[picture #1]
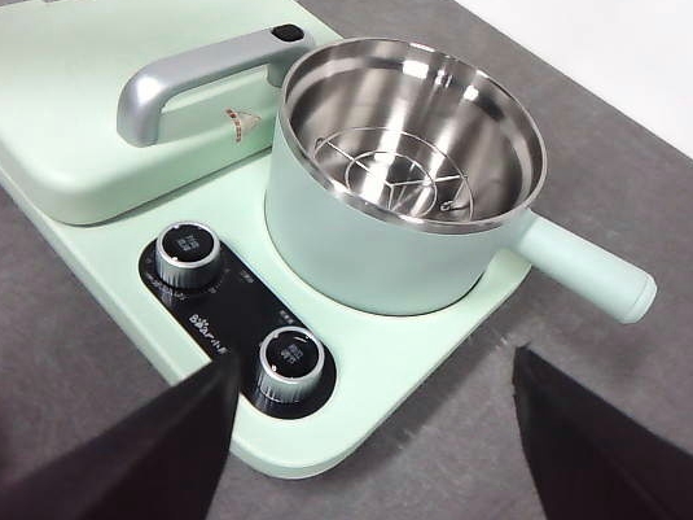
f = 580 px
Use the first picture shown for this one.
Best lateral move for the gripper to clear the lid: right.
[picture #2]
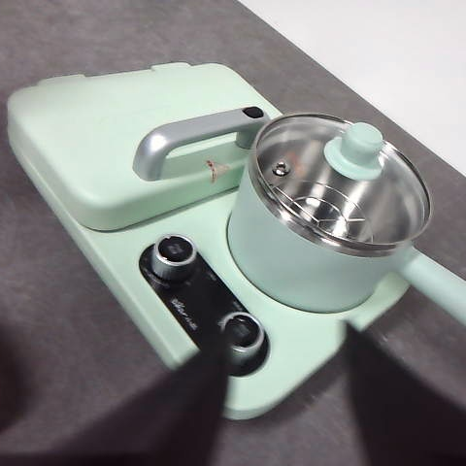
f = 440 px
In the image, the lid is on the right.
